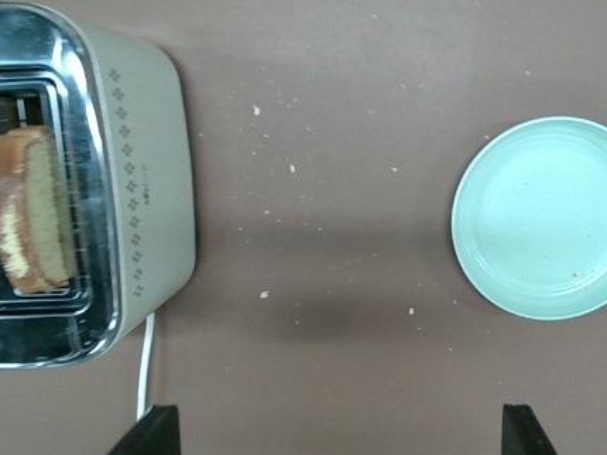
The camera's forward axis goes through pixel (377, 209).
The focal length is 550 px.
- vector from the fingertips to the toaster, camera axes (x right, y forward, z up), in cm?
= (-21.5, 18.1, 15.4)
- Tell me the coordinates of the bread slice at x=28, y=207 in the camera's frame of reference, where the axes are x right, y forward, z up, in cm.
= (-20.8, 32.3, 0.2)
